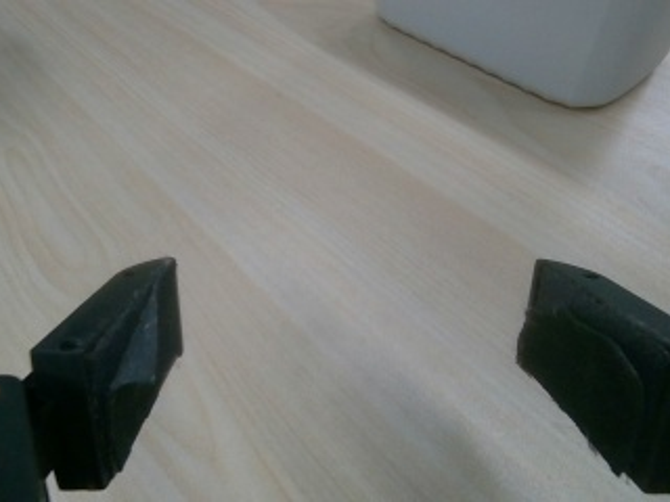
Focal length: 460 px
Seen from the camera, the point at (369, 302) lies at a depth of 16.1 centimetres.
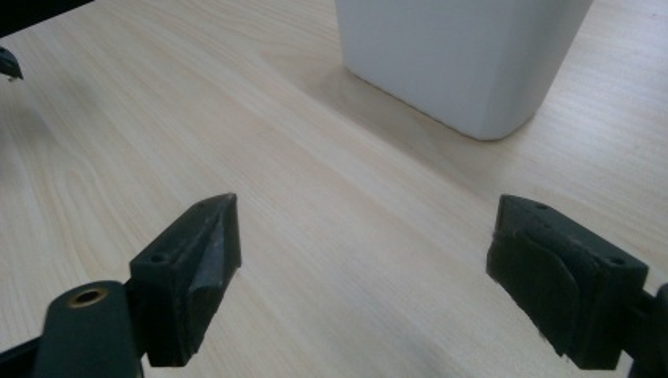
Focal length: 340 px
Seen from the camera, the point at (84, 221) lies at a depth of 20.8 centimetres.
